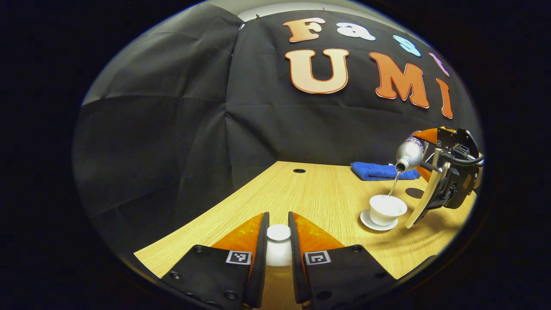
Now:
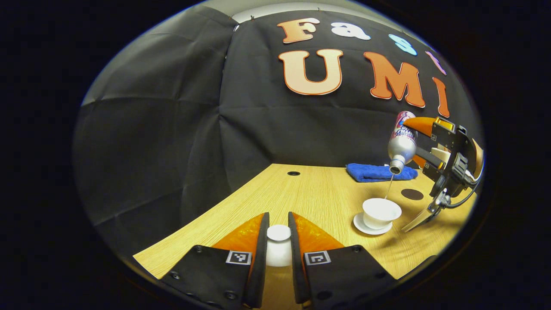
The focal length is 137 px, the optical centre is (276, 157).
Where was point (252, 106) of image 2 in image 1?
[259, 104]
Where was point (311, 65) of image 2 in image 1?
[318, 64]
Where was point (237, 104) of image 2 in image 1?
[244, 102]
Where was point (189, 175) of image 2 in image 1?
[194, 172]
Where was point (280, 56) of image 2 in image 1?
[286, 54]
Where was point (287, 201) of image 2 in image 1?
[294, 198]
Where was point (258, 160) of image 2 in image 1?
[263, 157]
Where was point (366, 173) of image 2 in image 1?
[370, 172]
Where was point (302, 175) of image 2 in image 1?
[308, 172]
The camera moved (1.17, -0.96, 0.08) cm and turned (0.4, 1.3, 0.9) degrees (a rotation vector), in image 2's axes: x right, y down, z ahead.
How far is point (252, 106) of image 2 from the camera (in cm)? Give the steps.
Match in image 1: (259, 104)
Lens distortion: too large to triangulate
Estimated depth ≈ 65.0 cm
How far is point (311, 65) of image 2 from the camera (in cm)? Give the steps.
Match in image 1: (318, 64)
Lens distortion: too large to triangulate
Estimated depth ≈ 52.4 cm
